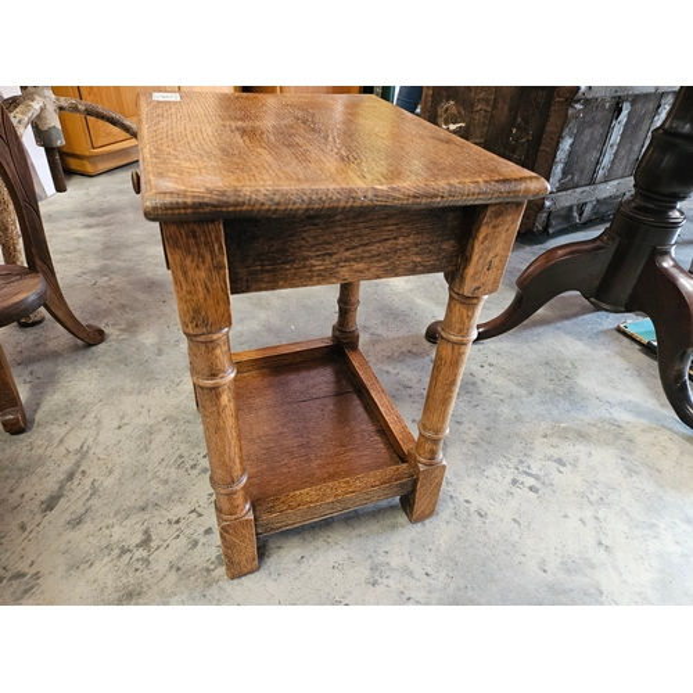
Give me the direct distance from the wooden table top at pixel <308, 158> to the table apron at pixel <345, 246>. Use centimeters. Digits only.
8.2
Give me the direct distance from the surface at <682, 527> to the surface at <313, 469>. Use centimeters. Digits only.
47.5
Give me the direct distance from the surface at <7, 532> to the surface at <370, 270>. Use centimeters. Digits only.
54.6
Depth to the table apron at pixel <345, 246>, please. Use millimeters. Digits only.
513
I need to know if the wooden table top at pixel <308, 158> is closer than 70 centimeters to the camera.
Yes.
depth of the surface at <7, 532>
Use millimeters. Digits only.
722
